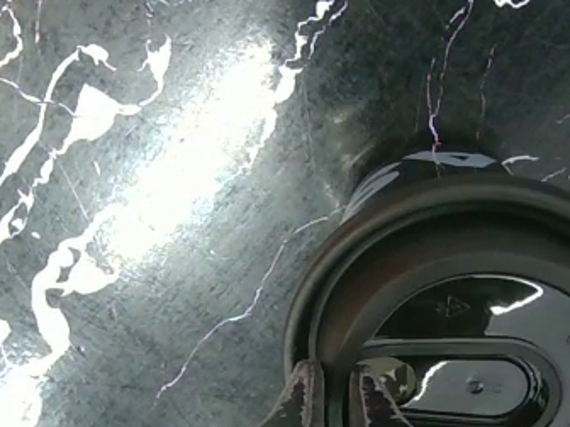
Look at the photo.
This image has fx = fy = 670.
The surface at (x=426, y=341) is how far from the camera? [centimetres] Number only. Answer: 13.6
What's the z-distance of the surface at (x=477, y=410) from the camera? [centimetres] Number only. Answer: 14.4
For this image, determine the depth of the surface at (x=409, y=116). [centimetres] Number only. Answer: 22.7
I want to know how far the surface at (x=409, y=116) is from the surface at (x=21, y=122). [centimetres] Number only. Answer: 13.1
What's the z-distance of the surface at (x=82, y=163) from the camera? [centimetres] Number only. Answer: 24.0
